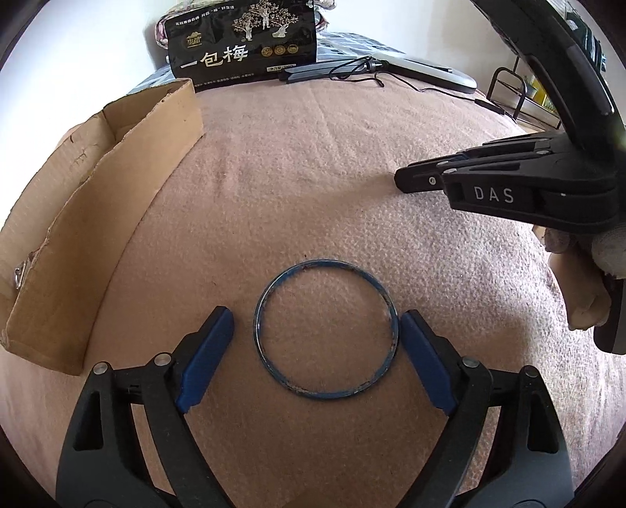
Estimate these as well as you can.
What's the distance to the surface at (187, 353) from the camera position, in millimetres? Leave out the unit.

72

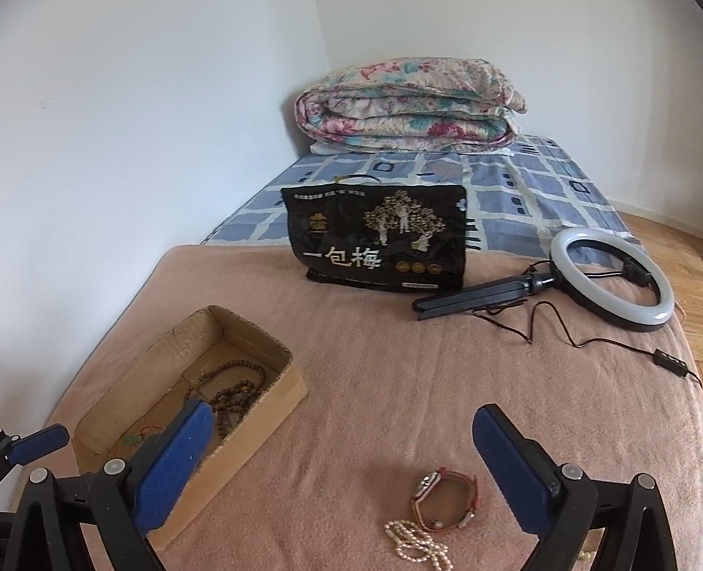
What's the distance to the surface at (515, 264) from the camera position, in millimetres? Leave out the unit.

437

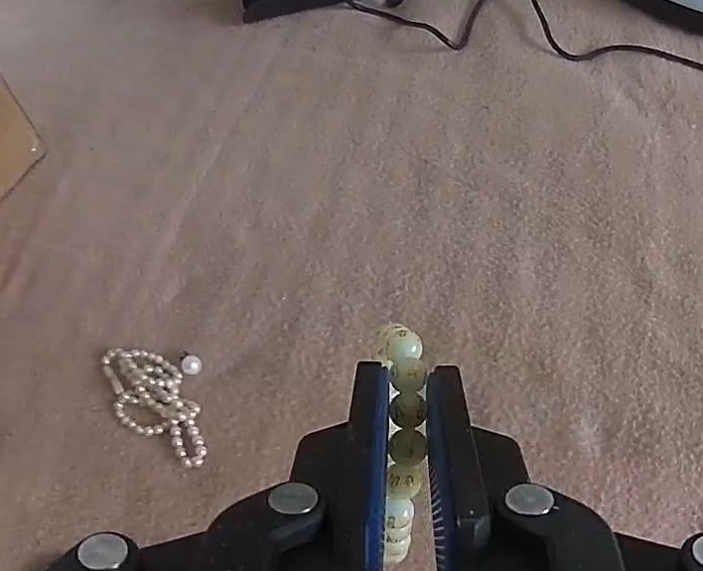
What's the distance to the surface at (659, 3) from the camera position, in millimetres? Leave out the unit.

321

